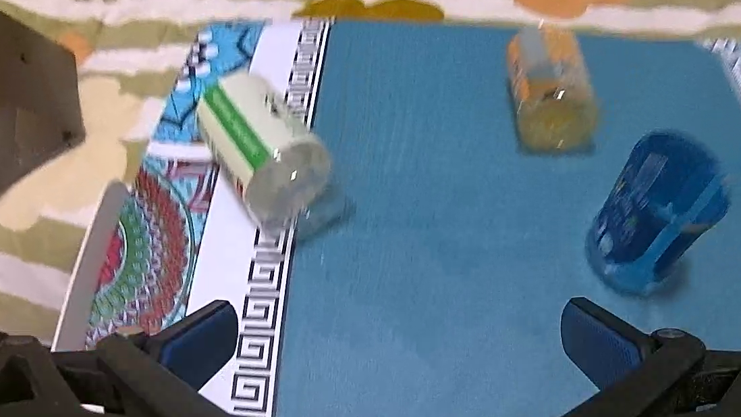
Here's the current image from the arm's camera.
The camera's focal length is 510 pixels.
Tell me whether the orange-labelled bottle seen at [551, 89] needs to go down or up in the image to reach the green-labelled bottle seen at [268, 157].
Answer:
down
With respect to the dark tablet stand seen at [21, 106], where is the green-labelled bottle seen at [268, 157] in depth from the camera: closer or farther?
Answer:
closer
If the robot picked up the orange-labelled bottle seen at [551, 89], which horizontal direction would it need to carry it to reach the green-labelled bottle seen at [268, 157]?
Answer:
left
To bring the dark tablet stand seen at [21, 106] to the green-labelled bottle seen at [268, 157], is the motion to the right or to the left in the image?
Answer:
right
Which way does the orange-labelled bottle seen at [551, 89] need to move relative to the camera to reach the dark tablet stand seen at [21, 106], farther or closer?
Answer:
farther
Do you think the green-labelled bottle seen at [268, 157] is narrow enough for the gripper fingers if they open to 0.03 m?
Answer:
no
